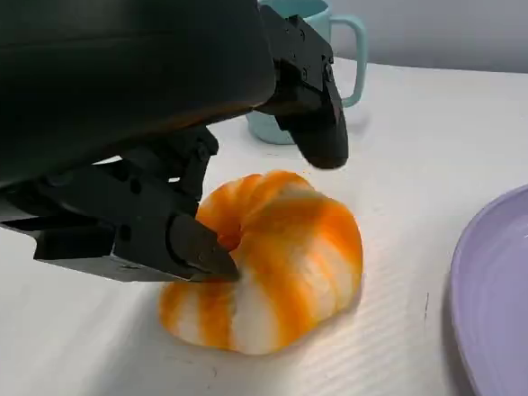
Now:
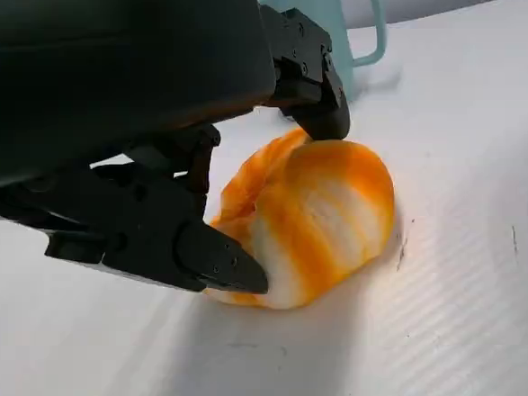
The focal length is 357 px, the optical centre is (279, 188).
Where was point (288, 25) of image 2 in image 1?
on the gripper
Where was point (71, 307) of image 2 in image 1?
[1, 286]
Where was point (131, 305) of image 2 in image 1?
[69, 297]
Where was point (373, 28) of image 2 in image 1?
[353, 62]
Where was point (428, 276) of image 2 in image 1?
[352, 325]
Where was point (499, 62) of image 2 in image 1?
[452, 134]
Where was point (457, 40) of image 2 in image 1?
[422, 100]
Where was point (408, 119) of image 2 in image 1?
[365, 167]
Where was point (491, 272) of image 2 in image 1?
[403, 332]
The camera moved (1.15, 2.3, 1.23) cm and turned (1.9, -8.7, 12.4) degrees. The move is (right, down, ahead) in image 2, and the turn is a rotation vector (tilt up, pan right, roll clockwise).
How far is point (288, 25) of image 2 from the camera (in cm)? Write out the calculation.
In image 1: it moves with the camera, so can't triangulate
Depth ≈ 11.6 cm
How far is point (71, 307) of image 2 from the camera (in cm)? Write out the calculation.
In image 1: (1, 286)
Lens distortion: small
Without the rotation = (1, 286) rotated by (-1.9, 8.7, -12.4) degrees = (102, 337)
Parallax in x = 102 − 71 = 31 px
Pixels from centre = 102 − 279 = -177 px
Depth = (focal length × move right − pixels from centre × move ahead) / parallax = (357 × 1.15 − (-177) × 1.23) / 31 = (410.55 − (-217.71)) / 31 = 628.26 / 31 = 20.3 cm
